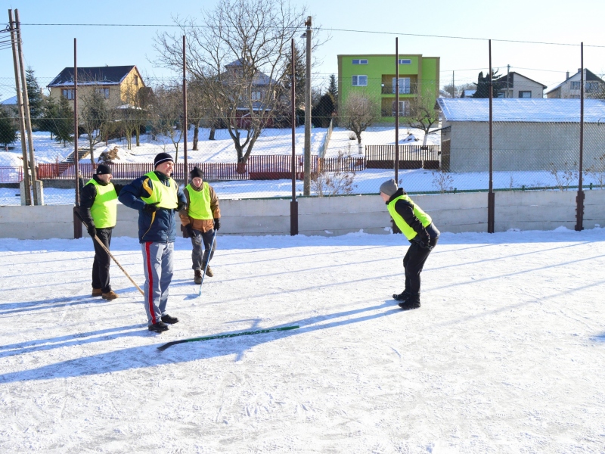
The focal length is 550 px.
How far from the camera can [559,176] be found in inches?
730

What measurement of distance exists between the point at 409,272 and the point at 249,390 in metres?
2.75

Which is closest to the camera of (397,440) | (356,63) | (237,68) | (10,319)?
(397,440)

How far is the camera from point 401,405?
3.64m

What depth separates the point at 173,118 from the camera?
28688 mm

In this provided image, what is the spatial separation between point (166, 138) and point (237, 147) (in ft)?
41.3

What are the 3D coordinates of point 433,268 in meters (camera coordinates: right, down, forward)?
(1.99, 0.63, 8.33)

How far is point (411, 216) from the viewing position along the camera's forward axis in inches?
232

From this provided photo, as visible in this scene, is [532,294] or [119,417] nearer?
[119,417]

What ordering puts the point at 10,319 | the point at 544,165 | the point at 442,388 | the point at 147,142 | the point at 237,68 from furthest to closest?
the point at 147,142 → the point at 237,68 → the point at 544,165 → the point at 10,319 → the point at 442,388

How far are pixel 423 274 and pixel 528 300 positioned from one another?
1.80 metres

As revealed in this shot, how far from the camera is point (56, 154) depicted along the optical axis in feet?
101

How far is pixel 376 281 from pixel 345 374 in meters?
3.36

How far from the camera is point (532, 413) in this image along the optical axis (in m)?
3.51

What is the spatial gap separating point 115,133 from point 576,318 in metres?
33.1

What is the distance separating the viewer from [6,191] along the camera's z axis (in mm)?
21547

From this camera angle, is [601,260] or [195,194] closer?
[195,194]

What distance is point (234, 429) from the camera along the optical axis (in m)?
3.33

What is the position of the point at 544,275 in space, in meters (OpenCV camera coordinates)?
(3.40, 0.67, 7.70)

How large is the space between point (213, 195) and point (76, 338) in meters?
3.02

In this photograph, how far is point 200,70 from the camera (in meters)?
25.2

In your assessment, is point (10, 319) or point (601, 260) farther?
point (601, 260)

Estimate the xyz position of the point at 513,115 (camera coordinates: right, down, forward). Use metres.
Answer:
(9.09, -4.82, 23.70)
